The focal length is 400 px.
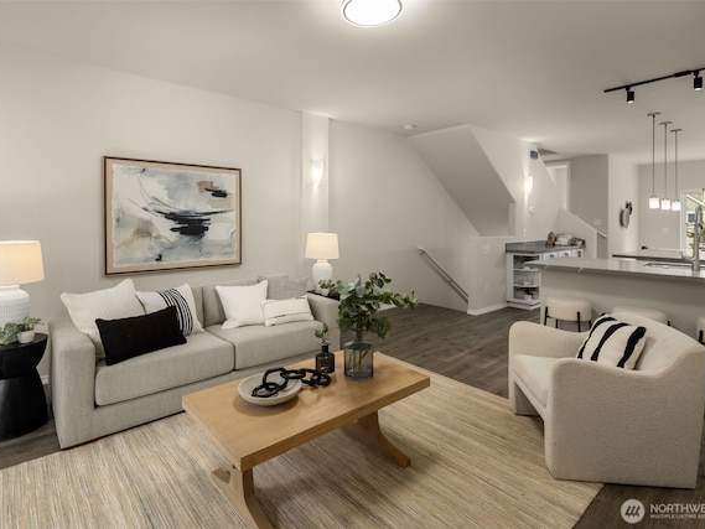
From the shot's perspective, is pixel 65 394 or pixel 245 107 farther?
pixel 245 107

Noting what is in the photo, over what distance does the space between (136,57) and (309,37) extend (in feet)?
4.87

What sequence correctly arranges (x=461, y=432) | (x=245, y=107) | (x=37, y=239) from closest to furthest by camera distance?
(x=461, y=432), (x=37, y=239), (x=245, y=107)

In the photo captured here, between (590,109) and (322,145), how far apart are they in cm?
320

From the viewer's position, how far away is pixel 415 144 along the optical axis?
6231mm

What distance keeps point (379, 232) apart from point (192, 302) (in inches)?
129

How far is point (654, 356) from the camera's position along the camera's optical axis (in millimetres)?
2146

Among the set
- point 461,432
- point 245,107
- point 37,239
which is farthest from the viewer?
point 245,107

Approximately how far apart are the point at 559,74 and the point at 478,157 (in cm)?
217

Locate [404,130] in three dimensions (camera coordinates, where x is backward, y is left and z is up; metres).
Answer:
(-5.77, -0.75, 1.93)

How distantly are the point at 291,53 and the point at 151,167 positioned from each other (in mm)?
1681

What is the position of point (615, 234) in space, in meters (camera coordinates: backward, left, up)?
(-8.41, -5.41, 0.61)

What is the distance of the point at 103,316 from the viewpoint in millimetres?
2728

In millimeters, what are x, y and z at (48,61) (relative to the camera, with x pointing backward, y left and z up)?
(-3117, 2449, 1639)

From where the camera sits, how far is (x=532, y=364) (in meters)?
2.52

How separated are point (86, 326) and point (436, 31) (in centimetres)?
315

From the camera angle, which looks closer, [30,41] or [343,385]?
[343,385]

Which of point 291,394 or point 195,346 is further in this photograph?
point 195,346

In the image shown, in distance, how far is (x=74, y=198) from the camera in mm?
3294

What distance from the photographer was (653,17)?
2.67 m

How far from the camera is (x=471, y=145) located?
18.5 ft

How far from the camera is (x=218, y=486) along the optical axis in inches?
79.0

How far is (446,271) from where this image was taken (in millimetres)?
6821
